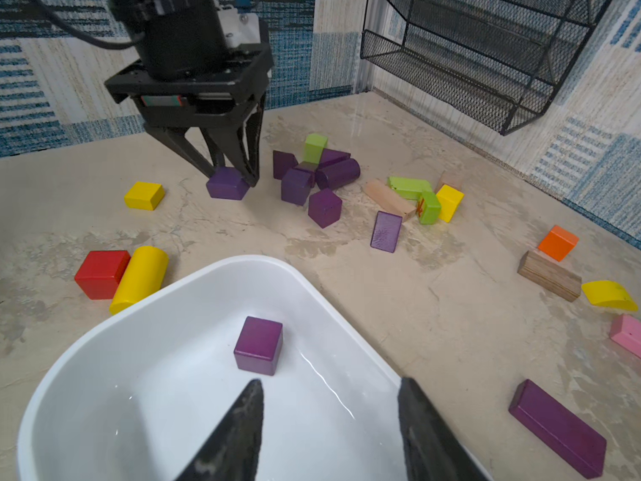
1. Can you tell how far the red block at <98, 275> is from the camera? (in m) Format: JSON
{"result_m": 0.24}
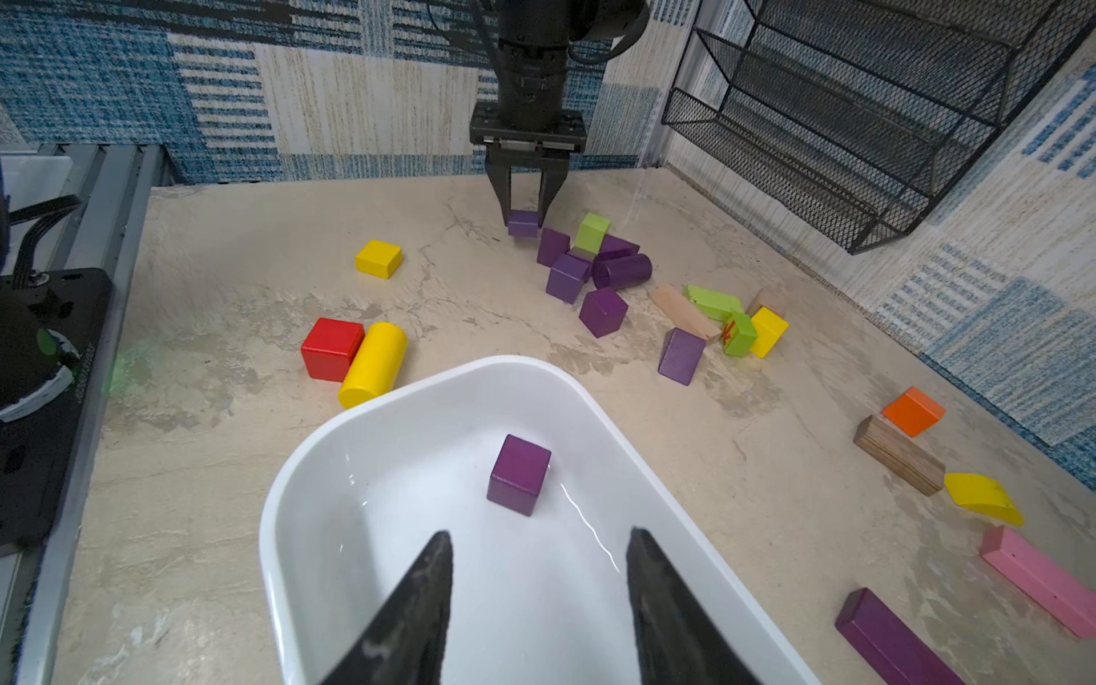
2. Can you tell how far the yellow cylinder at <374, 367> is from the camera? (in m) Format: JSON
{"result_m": 0.25}
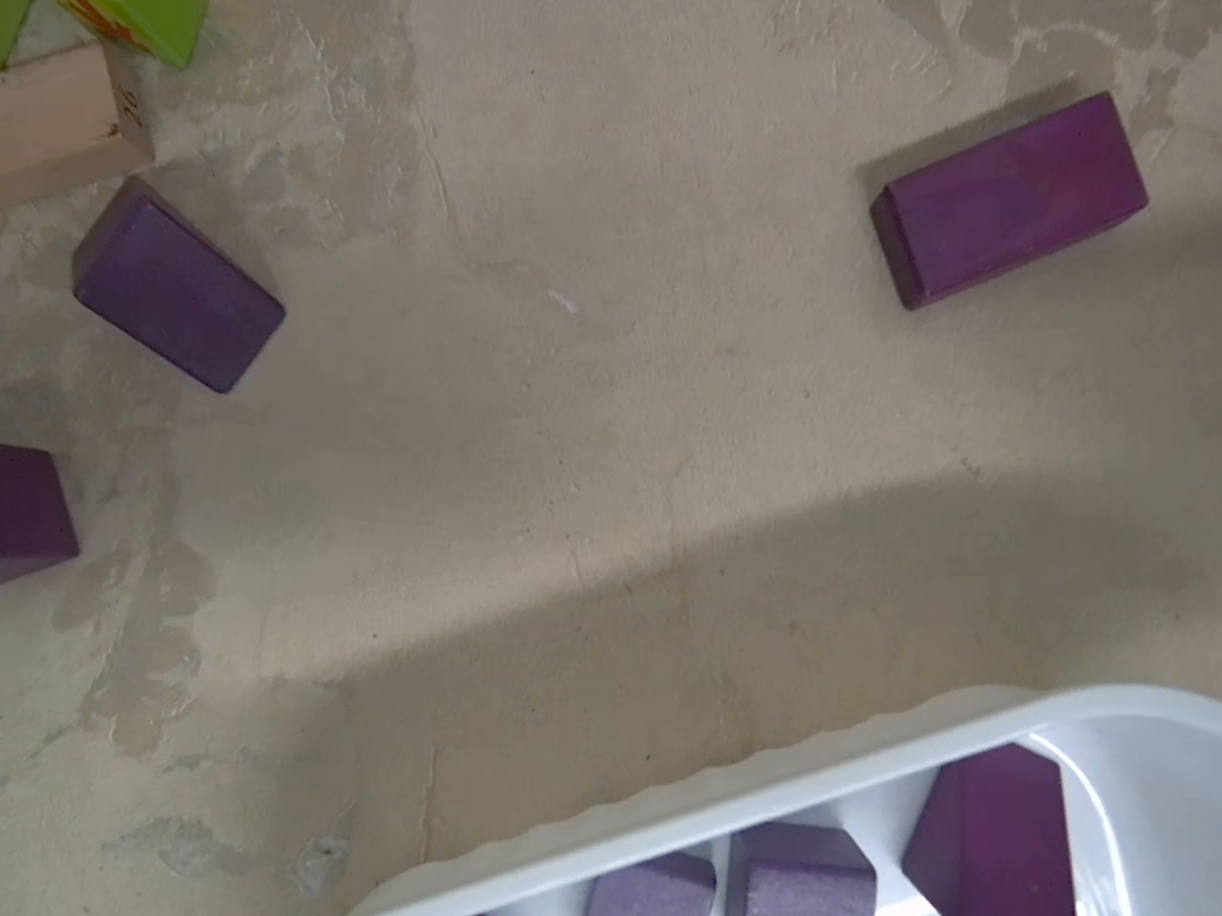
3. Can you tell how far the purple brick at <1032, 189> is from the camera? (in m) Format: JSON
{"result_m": 0.20}
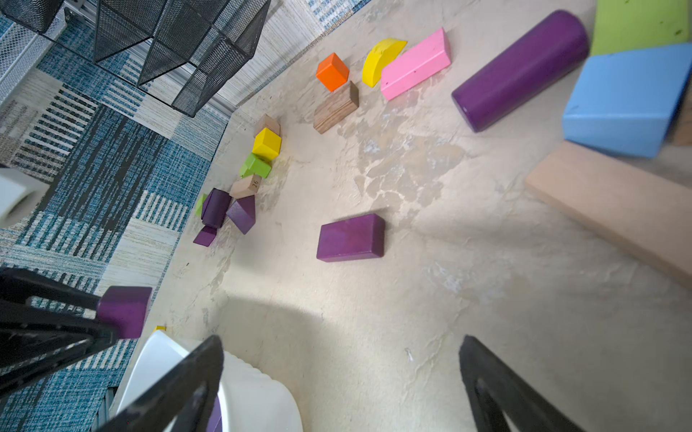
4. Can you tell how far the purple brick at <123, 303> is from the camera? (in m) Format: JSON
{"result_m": 0.19}
